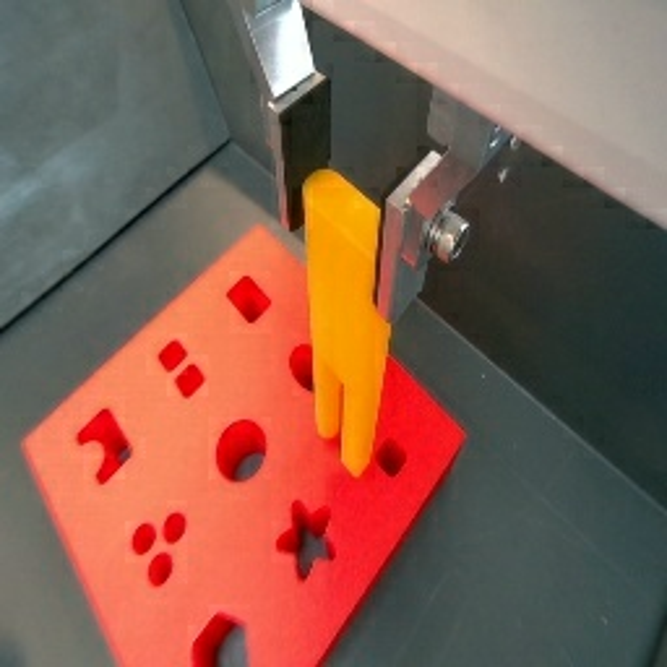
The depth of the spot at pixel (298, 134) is 13.6 centimeters.
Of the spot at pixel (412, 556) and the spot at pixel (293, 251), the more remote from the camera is the spot at pixel (293, 251).
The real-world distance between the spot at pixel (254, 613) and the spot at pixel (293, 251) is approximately 26.8 centimeters.
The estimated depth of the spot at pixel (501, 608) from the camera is 27.9 centimeters.
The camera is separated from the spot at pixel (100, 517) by 26.8 centimeters.
